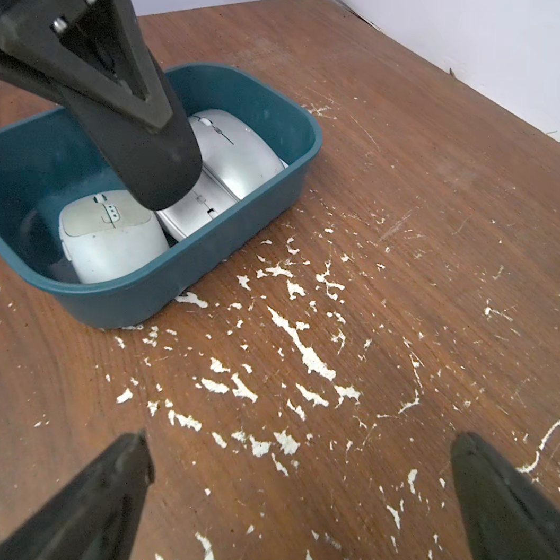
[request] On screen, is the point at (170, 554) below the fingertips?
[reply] Yes.
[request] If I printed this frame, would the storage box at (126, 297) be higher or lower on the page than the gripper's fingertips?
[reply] Higher.
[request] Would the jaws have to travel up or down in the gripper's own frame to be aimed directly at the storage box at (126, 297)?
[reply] Down.
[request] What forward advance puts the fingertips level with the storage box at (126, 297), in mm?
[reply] 113 millimeters.
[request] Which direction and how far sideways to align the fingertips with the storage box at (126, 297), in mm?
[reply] Left: 98 millimeters.
